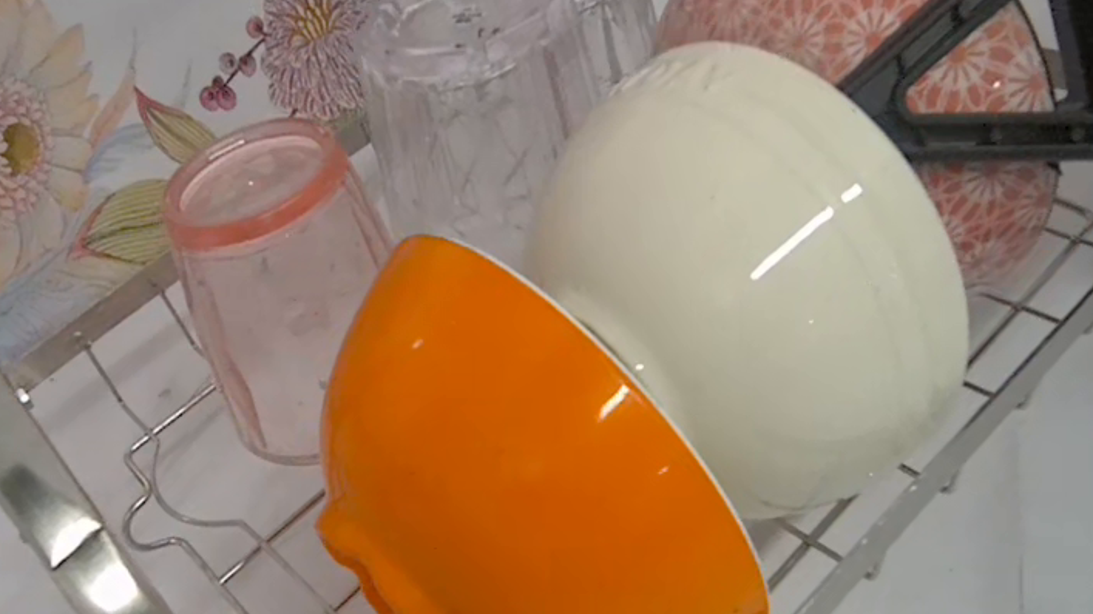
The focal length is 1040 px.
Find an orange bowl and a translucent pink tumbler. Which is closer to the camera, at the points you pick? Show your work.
Orange bowl: at (533, 528), depth: about 19.5 cm
Translucent pink tumbler: at (277, 232), depth: about 28.9 cm
Compare the depths: 19.5 < 28.9
Closer: orange bowl
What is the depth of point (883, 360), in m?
0.22
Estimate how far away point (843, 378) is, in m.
0.21
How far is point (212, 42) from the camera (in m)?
0.55
